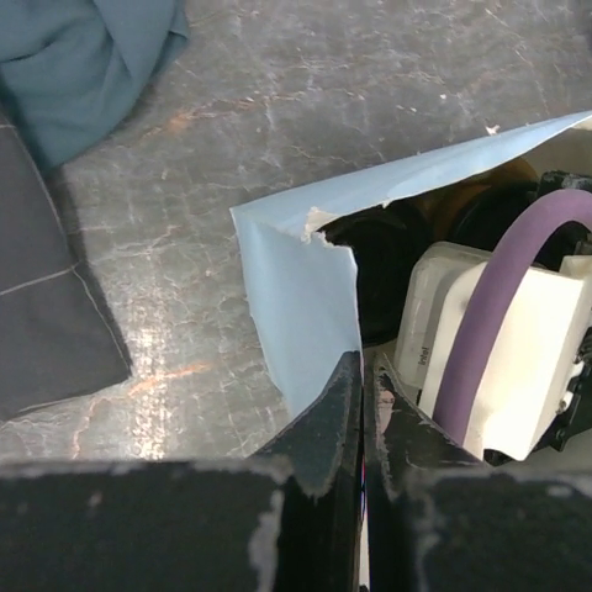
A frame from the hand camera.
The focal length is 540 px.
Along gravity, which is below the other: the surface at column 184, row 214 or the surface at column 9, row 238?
The surface at column 184, row 214.
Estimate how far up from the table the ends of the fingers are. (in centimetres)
23.9 cm.
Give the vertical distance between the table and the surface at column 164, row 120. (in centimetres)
0.0 cm.
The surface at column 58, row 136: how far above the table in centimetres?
1.6 cm.
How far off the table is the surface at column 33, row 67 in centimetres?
2.8 cm.
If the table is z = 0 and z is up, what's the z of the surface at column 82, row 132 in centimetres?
2.0 cm.
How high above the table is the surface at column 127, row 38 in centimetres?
4.1 cm.
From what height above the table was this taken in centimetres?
38.4 cm.
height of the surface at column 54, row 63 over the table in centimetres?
2.8 cm.
